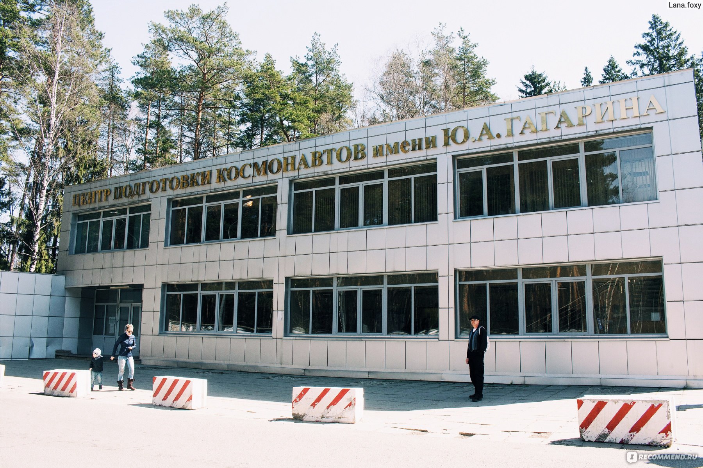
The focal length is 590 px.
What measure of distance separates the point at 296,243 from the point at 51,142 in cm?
2057

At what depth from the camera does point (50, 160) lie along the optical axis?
1341 inches

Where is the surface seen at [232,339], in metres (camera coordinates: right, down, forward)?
(-4.12, 3.63, 20.39)

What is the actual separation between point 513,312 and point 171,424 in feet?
31.9

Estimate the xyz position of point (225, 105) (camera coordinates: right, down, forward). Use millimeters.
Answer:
(-8041, -8165, 37594)

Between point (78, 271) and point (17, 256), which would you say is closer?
point (78, 271)

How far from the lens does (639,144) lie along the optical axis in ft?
49.0

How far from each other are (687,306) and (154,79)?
31.6 metres

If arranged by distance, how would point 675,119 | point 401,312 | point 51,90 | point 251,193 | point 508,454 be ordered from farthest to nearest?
point 51,90 > point 251,193 > point 401,312 > point 675,119 > point 508,454

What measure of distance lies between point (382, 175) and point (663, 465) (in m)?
13.1

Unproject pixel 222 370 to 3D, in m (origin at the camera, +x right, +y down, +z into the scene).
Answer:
(-4.40, 4.68, 20.19)

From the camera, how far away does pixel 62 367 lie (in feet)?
68.5

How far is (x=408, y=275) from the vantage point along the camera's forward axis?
57.6 ft

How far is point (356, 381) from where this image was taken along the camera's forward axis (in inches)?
670

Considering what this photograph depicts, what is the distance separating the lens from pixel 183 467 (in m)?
6.35

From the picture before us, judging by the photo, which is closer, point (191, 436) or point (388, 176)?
point (191, 436)

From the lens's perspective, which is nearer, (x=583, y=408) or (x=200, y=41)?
(x=583, y=408)

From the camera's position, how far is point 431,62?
37875mm

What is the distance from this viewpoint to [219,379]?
57.2 ft

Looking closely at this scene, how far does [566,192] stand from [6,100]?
33.6 metres

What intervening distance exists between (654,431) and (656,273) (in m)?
7.87

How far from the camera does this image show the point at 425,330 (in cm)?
1698

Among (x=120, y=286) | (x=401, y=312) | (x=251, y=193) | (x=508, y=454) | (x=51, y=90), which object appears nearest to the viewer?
(x=508, y=454)
